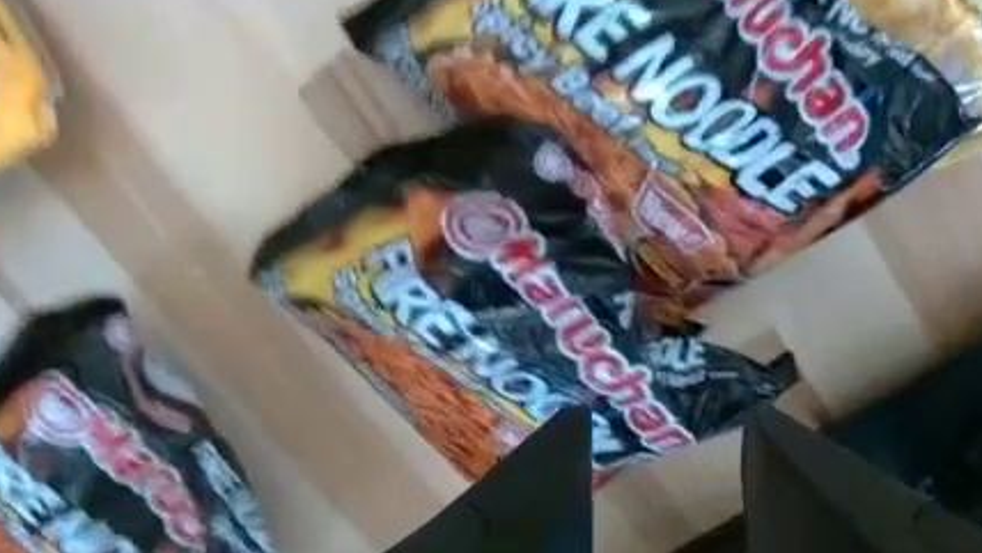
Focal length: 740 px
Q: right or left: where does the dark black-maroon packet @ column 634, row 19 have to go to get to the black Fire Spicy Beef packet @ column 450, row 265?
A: left
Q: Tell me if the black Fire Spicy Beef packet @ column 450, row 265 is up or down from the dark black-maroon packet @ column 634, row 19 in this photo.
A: down
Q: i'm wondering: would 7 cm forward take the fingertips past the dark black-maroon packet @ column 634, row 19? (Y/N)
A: N
